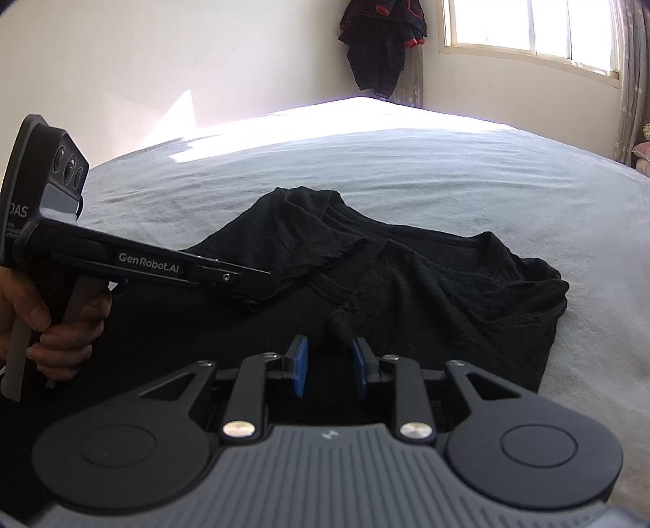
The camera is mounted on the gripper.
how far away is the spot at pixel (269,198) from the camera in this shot 34.4 cm
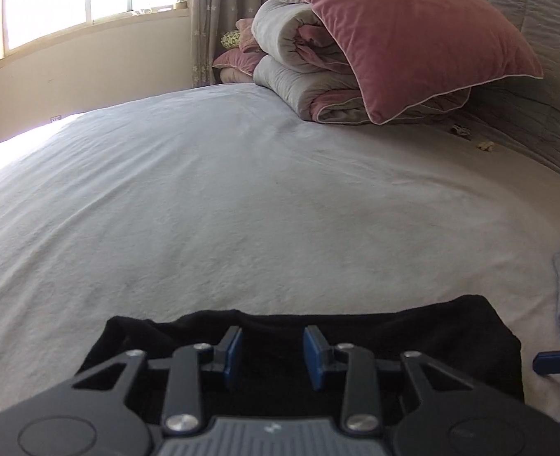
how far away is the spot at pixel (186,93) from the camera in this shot 95.8 cm
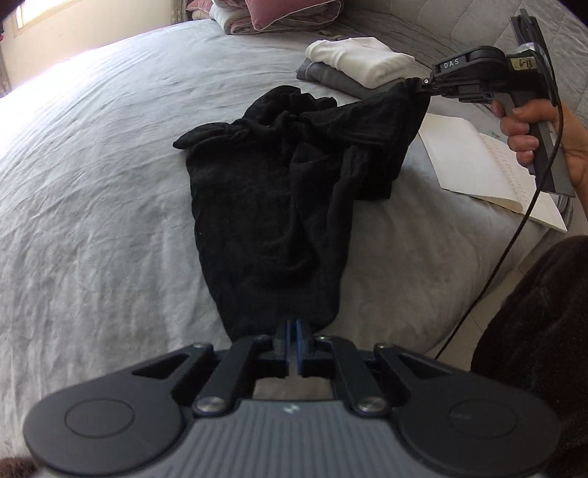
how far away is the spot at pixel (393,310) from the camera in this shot 22.3 cm
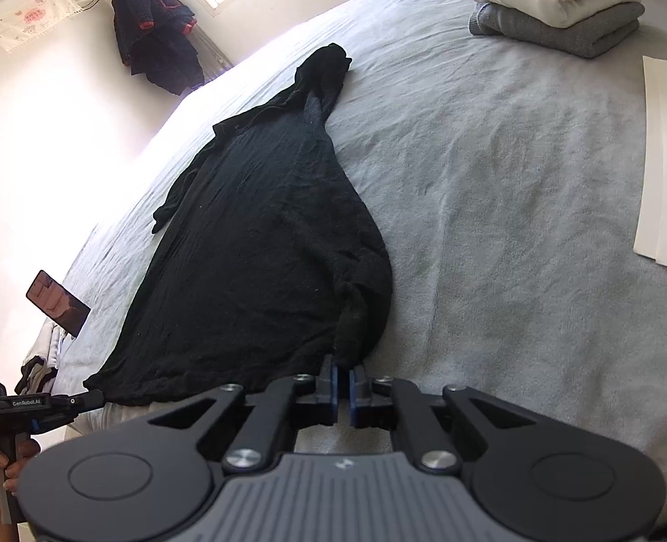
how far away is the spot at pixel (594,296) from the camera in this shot 11.5 cm
